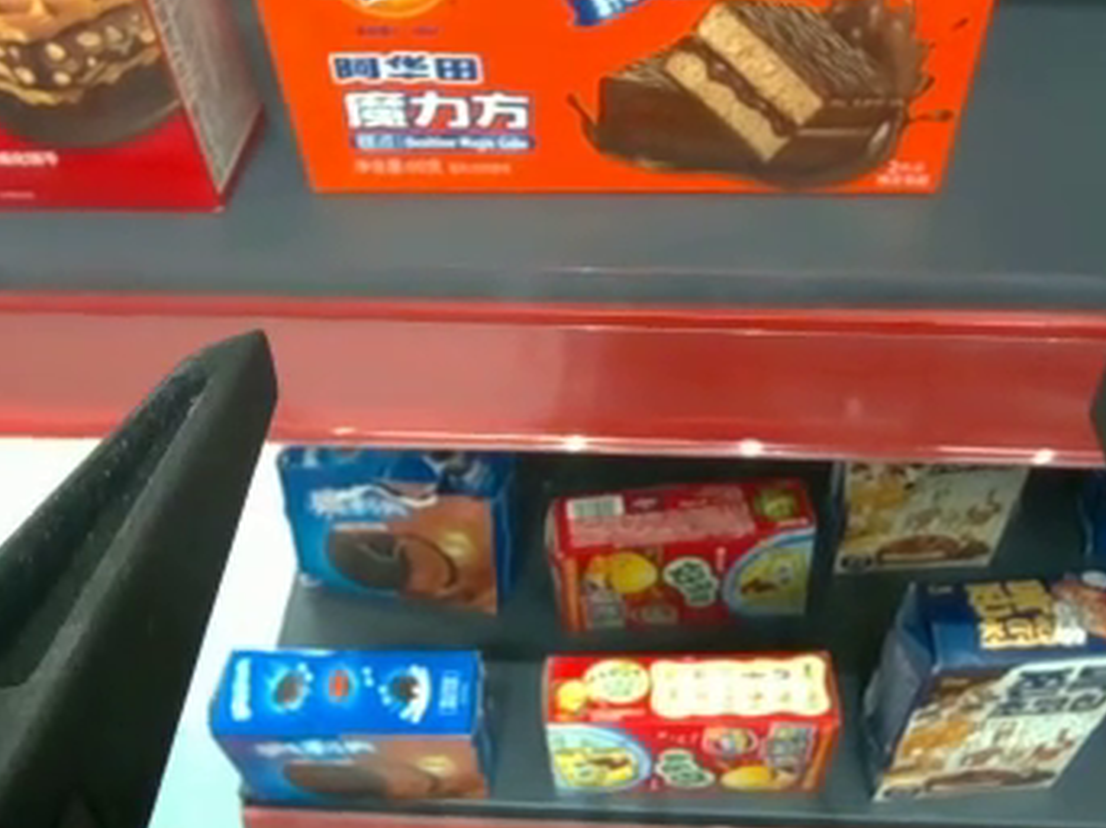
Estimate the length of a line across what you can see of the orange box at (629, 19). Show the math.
True size ~ 16.7 cm
Endpoints: (266, 19), (985, 19)
Size in the image = 985 - 266 = 719 px
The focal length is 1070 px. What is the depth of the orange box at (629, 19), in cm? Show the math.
Depth = focal length * true size / size in the image = 1070 * 16.7 / 719 = 24.9 cm
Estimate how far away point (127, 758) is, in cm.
9.0
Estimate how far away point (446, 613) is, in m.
0.607
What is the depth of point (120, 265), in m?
0.274
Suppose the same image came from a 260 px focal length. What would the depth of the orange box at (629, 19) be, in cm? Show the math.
Depth = focal length * true size / size in the image = 260 * 16.7 / 719 = 6.0 cm
